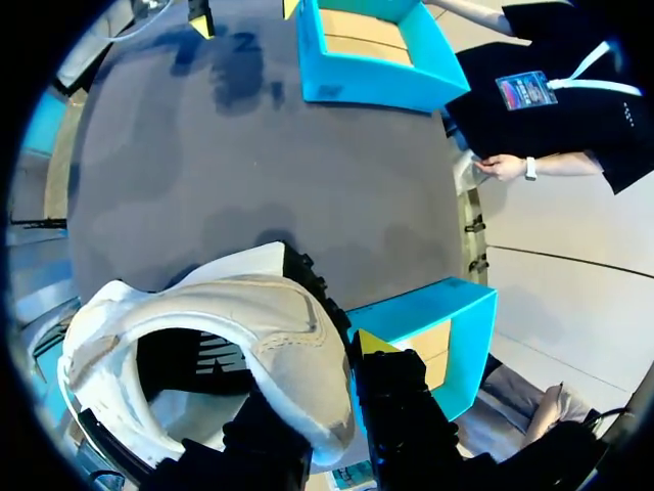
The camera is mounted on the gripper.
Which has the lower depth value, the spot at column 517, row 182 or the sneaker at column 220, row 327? The sneaker at column 220, row 327.
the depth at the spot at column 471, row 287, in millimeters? 384 mm.
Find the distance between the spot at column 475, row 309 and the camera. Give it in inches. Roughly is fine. 16 in.
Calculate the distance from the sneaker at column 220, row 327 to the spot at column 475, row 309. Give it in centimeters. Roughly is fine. 50 cm.
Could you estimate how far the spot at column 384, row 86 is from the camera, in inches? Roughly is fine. 12 in.
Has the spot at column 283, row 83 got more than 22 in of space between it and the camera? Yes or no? No.
